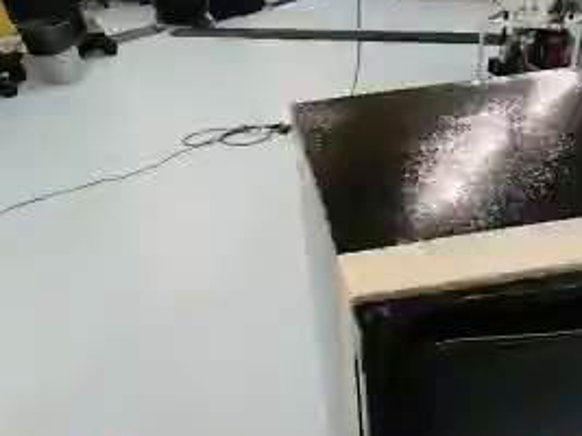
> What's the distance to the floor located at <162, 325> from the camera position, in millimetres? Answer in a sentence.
The camera sees the floor located at <162, 325> at a depth of 1599 mm.
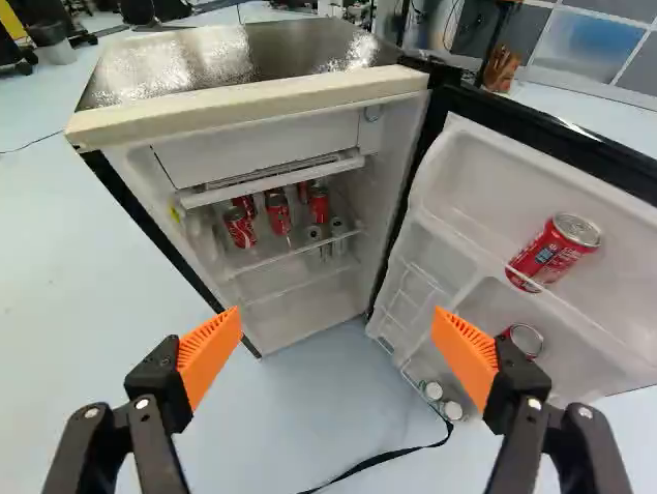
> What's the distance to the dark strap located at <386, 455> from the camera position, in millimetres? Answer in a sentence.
The camera sees the dark strap located at <386, 455> at a depth of 676 mm.
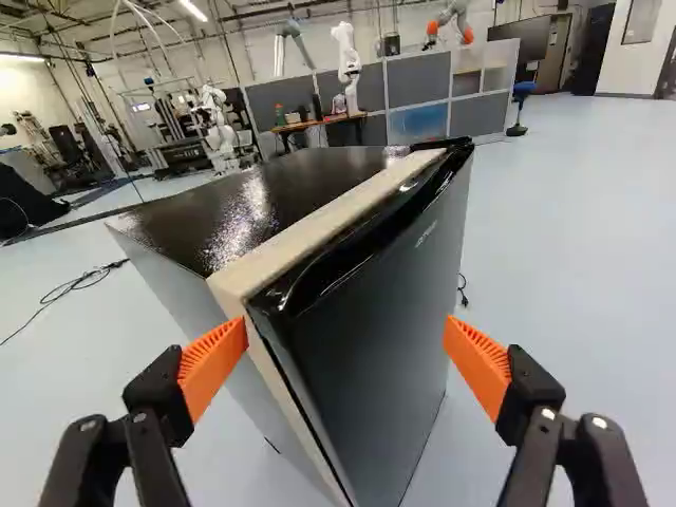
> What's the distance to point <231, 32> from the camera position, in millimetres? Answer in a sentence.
The camera sees point <231, 32> at a depth of 5418 mm.
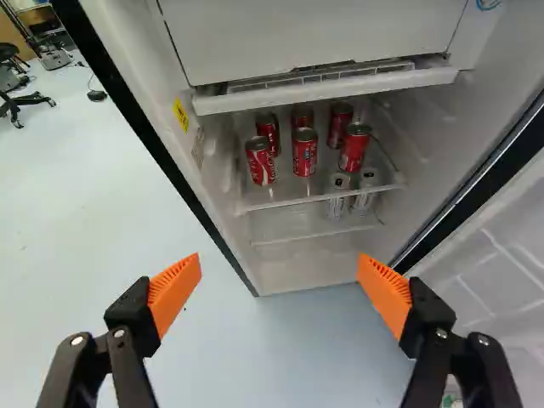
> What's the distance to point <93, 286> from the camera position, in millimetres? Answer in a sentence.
The camera sees point <93, 286> at a depth of 774 mm.
